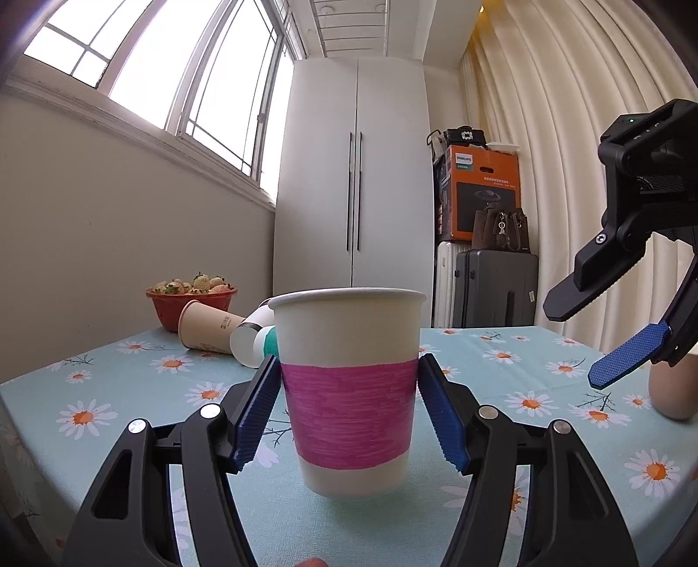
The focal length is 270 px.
Question: delta depth point 139,343 vs point 269,340? Report lengths in centimeters. Number only.
Answer: 6.2

Question: delta depth point 481,85 vs point 203,84? Report lengths in centimeters. Number only.
Answer: 65.6

Question: delta depth point 284,165 vs point 216,103? Report lengths in centimeters. Number only.
Answer: 68.9

Question: What depth does the camera see point 265,274 at? Report lengths in centimeters. Number only.
Answer: 162.1

Question: So how far is point 269,340 from point 203,84? Report lengths in centimeters. Number only.
Answer: 119.8

Question: I want to know how far point 284,165 is from point 139,343. Report lengths in centimeters. Number only.
Answer: 158.2

Question: Distance between point 265,274 and point 216,103 please
Report lengths in centimeters. Number only.
Answer: 104.8

